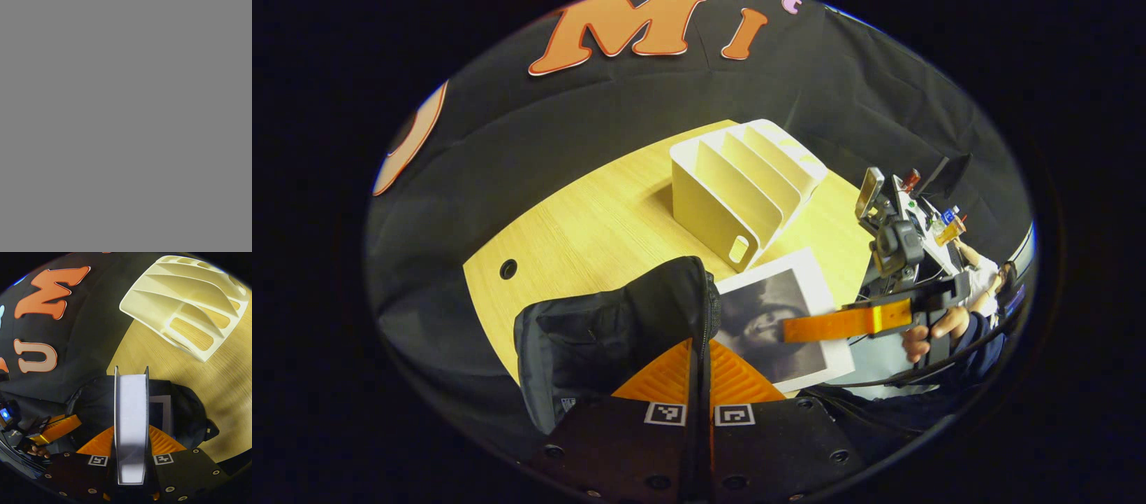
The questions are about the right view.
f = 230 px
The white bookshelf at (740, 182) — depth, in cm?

39.2 cm

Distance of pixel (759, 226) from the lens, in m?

0.449 m

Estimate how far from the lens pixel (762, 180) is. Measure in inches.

18.9 in

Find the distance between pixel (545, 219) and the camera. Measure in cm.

48.8 cm

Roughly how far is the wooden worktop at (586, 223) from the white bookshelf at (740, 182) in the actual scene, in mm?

375 mm

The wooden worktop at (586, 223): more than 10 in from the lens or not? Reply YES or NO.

YES

